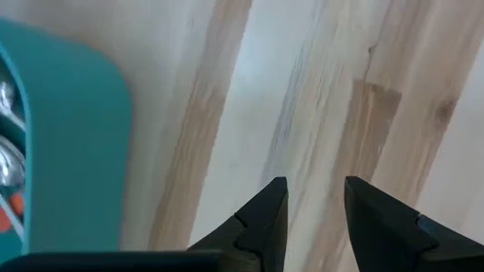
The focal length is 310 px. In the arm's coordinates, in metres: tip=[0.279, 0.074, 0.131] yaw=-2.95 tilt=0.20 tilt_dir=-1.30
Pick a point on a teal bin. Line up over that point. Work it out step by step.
Teal bin: at (69, 82)
Spot straight below the gripper: (304, 136)
Offset right in the image ~ -0.123 m
Offset up in the image ~ 0.041 m
Image right, in the arm's axes = (cos(yaw), sin(yaw)) = (cos(-2.95), sin(-2.95)) = (-0.982, -0.190)
Image up, in the arm's axes = (-sin(yaw), cos(yaw)) = (0.190, -0.982)
Move = offset right * image right + offset up * image up = -0.123 * (-0.982, -0.190) + 0.041 * (0.190, -0.982) = (0.129, -0.017) m
Goal = tip + move = (0.279, 0.074) + (0.129, -0.017) = (0.408, 0.057) m
Length of the move = sqrt(0.129**2 + (-0.017)**2) = 0.130 m
Already lined up (within 0.02 m)? 0.130 >= 0.02, so no
